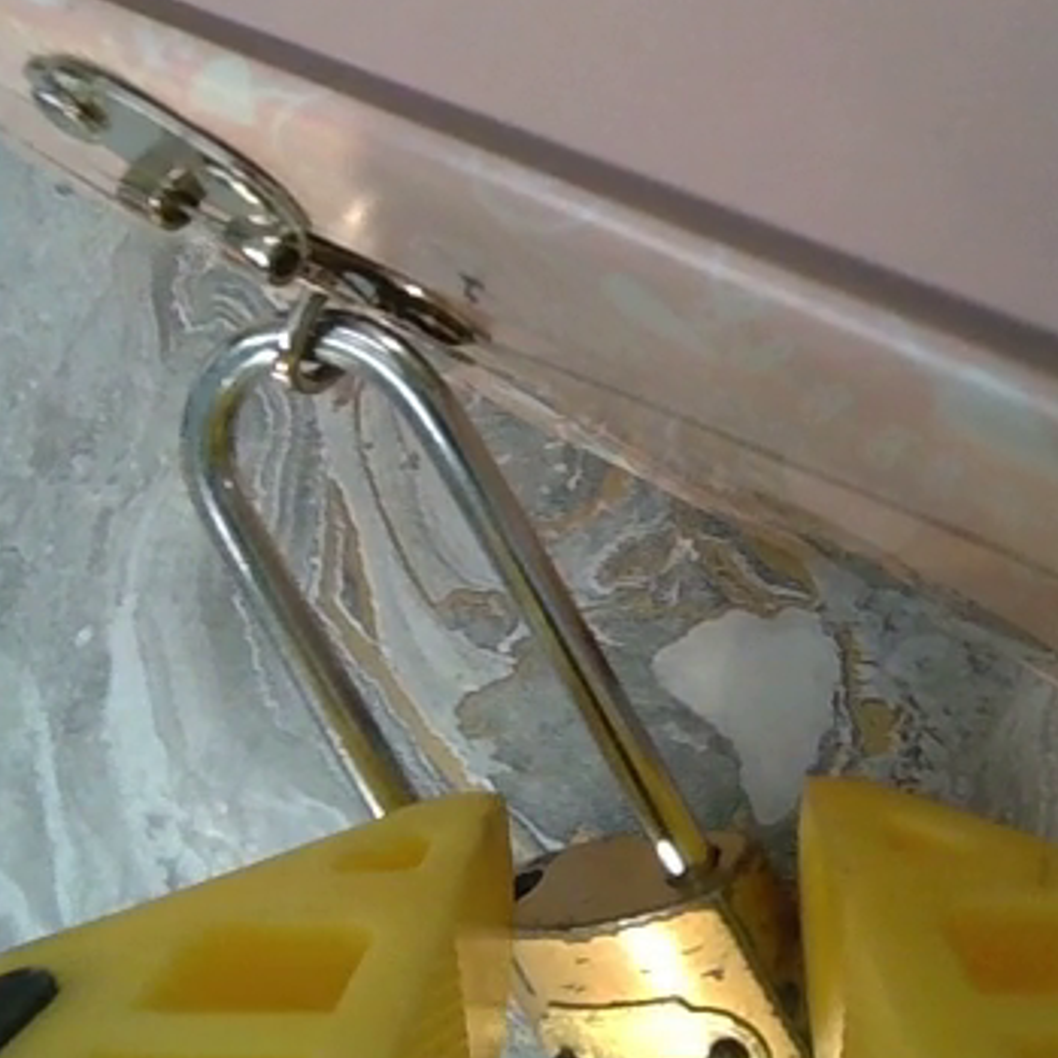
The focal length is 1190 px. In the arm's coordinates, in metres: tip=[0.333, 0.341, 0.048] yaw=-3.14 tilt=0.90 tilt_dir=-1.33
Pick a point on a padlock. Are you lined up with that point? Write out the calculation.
Padlock: pixel (641, 1026)
Spot straight below the gripper: (670, 846)
Gap right in the picture ≈ -0.004 m
Gap up in the picture ≈ -0.014 m
Picture right, in the arm's axes = (cos(yaw), sin(yaw)) = (cos(-3.14), sin(-3.14)) = (-1.000, -0.002)
Picture up, in the arm's axes = (-sin(yaw), cos(yaw)) = (0.002, -1.000)
Move = gap right · picture right + gap up · picture up = -0.004 · (-1.000, -0.002) + (-0.014) · (0.002, -1.000) = (0.004, 0.014) m
New position = tip + move = (0.333, 0.341) + (0.004, 0.014) = (0.337, 0.355) m
Distance to move = √(0.004² + 0.014²) = 0.015 m
Lined up (within 0.02 m)? 0.015 < 0.02, so yes
